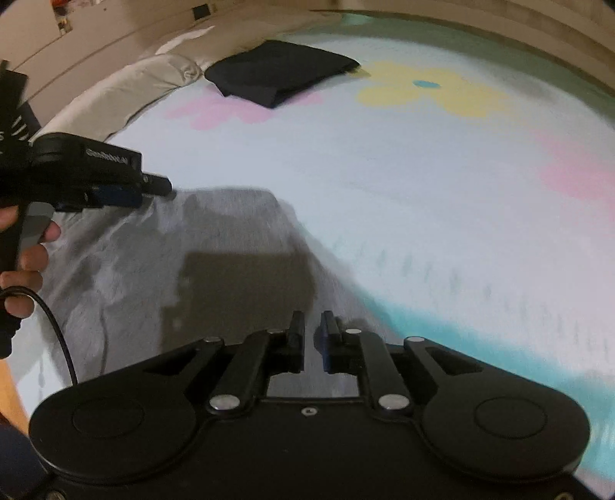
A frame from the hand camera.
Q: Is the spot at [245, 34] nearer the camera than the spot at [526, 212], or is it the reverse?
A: The spot at [526, 212]
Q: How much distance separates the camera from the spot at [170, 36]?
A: Approximately 47.7 cm
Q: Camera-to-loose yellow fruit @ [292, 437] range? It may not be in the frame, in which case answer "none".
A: none
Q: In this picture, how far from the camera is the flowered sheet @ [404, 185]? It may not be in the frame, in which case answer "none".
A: Approximately 21.4 cm
